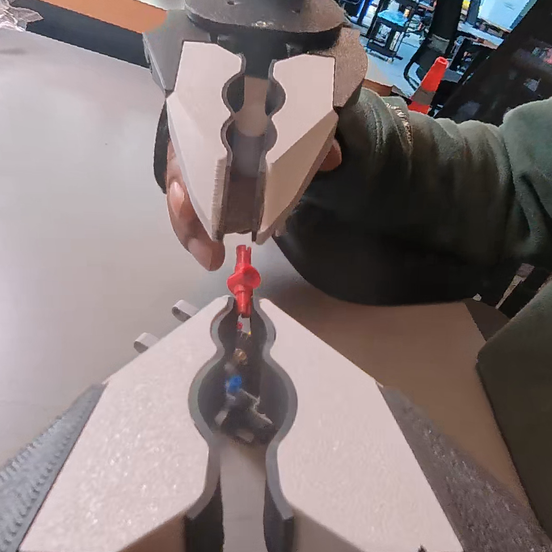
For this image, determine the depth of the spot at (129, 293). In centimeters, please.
26.1 centimeters

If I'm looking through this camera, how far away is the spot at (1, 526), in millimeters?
60 millimeters

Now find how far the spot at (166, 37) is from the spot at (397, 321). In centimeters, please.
22.2 centimeters

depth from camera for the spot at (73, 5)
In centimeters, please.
57.1 centimeters

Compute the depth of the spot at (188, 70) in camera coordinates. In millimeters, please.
192 millimeters

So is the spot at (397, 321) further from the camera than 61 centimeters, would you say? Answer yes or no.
no

